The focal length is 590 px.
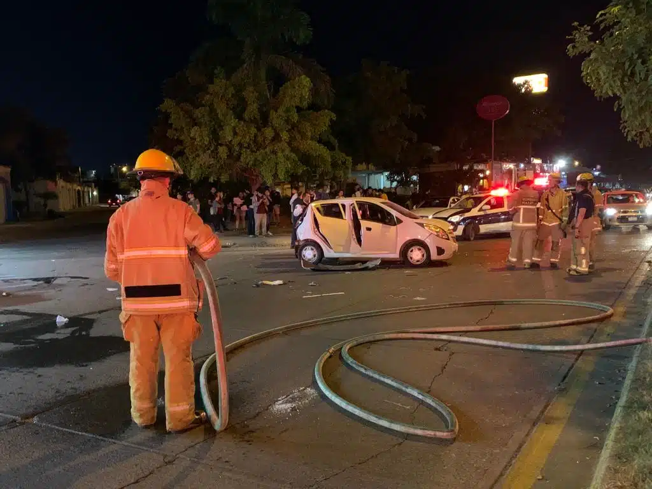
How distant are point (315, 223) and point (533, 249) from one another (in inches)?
189

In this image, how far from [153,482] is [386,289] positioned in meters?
7.14

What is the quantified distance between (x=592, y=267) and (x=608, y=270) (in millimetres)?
335

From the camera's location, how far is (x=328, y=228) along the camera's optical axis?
530 inches

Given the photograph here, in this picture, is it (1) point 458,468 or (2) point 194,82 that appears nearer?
(1) point 458,468

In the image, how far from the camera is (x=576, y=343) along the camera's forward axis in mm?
6633

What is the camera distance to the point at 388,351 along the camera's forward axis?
255 inches

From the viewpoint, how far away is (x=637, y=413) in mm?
4273

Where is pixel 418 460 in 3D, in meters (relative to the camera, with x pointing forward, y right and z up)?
(3.95, 0.62, -1.44)

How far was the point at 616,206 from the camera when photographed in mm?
21453

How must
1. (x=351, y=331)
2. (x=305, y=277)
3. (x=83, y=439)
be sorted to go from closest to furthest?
(x=83, y=439), (x=351, y=331), (x=305, y=277)

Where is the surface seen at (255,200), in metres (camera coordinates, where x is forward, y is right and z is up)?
(22.16, -2.65, 1.66)

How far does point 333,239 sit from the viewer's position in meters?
13.4

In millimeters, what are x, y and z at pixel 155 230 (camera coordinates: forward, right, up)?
(4188, -1211, 97)

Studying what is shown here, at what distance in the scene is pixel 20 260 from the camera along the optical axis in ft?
54.4

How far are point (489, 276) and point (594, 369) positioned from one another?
594cm

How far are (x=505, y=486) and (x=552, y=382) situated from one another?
2076 millimetres

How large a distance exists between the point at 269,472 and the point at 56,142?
48.3 metres

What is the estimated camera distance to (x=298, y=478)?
3.73 metres

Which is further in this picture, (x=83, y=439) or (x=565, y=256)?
(x=565, y=256)

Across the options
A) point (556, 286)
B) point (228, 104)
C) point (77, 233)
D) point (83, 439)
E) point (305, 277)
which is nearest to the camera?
point (83, 439)

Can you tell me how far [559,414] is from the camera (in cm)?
470

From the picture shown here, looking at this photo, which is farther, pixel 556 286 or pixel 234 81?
pixel 234 81
